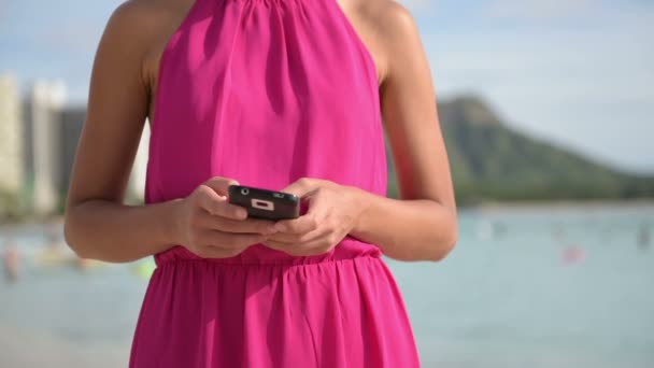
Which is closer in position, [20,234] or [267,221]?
[267,221]

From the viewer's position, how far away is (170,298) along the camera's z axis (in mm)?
1131

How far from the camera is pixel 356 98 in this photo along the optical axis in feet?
3.70

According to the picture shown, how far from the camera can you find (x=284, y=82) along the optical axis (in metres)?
1.12

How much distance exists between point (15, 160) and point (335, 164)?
68.2 meters

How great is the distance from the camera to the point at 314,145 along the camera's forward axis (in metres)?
1.09

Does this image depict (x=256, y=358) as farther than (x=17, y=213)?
No

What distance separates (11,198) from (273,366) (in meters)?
57.4

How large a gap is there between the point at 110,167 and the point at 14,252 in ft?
90.6

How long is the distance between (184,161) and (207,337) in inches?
9.2

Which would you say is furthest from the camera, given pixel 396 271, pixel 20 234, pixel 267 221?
pixel 20 234

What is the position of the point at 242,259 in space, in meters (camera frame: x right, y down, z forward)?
(-0.11, 0.10, 1.10)

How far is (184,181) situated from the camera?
3.65 ft

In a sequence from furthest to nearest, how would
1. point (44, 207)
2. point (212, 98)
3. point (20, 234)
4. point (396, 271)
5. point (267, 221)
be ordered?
point (44, 207) → point (20, 234) → point (396, 271) → point (212, 98) → point (267, 221)

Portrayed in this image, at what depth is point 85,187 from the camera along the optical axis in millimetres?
1211

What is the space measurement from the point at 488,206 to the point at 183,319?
235 ft

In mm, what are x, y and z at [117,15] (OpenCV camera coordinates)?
(-306, -246, 1210)

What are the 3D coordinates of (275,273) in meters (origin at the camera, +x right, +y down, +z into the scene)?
(-0.07, 0.12, 1.10)

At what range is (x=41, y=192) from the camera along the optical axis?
64.6 metres

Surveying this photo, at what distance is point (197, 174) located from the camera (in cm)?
110

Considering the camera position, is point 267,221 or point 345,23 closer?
point 267,221

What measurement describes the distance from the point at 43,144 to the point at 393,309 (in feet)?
228

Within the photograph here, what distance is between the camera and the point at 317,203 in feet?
3.16
